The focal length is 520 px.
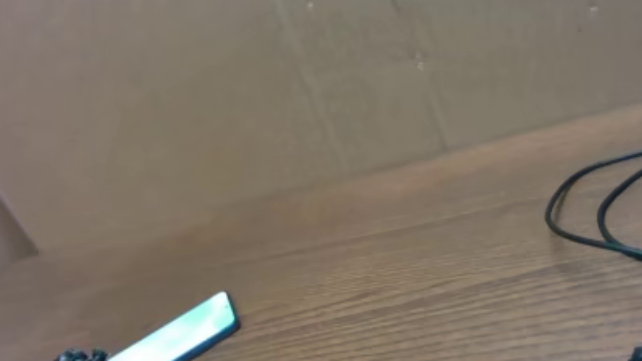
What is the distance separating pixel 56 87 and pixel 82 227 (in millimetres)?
260

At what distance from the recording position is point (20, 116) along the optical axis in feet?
2.903

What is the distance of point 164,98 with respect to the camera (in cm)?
76.0

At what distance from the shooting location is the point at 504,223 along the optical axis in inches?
17.61

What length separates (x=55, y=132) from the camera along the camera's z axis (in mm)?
872

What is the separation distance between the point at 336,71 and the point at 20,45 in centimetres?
49.9

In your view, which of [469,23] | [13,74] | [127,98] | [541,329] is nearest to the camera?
[541,329]

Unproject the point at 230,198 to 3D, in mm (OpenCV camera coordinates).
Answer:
(-134, 27, 800)

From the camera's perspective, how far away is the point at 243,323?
496 mm

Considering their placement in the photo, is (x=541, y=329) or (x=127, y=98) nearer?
(x=541, y=329)

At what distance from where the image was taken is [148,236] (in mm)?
848

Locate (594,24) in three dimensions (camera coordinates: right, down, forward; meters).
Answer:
(0.280, -0.160, 0.510)

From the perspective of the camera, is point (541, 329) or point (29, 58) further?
point (29, 58)

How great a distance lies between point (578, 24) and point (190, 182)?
0.575 metres

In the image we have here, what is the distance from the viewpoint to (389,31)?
0.595 m

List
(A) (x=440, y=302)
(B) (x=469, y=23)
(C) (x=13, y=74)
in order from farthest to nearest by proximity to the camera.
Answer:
(C) (x=13, y=74) → (B) (x=469, y=23) → (A) (x=440, y=302)

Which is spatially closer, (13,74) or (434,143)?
(434,143)

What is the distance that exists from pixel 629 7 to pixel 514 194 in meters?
0.223

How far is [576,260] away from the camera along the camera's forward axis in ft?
1.200

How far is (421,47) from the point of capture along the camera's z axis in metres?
0.590

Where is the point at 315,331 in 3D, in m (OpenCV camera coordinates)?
(-0.004, 0.127, 0.436)

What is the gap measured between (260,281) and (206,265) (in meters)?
0.125

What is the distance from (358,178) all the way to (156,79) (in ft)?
1.039
